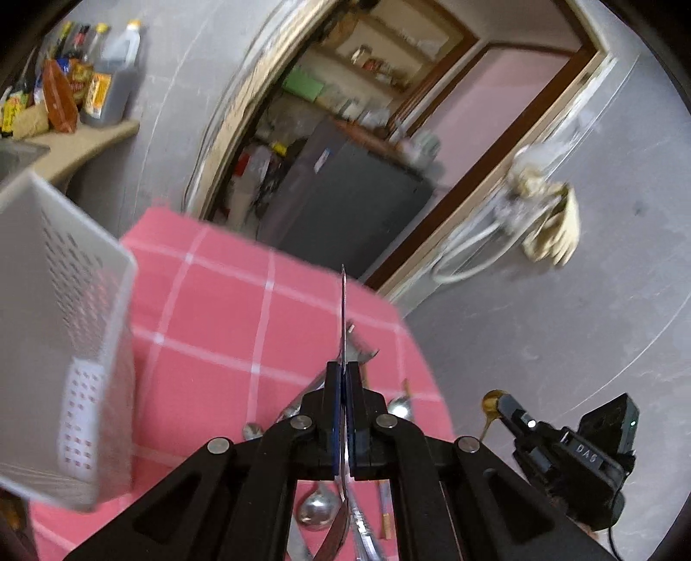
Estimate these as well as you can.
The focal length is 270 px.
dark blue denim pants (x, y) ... Not visible.
